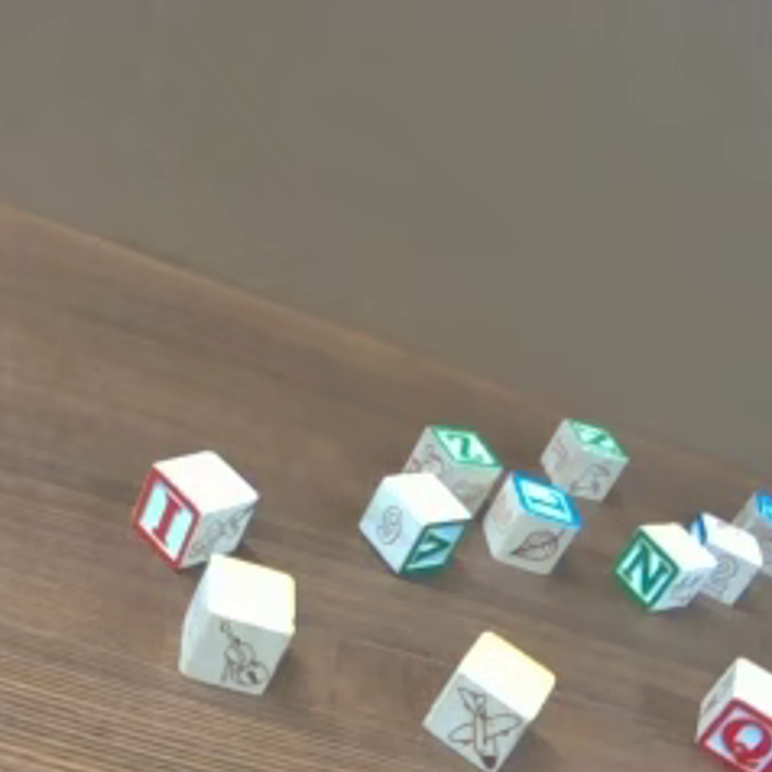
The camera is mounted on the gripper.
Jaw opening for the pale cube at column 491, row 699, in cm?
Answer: I'd say 3.0 cm.
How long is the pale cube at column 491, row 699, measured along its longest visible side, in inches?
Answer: around 1.6 in
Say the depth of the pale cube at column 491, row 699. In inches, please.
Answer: Roughly 14.0 in.
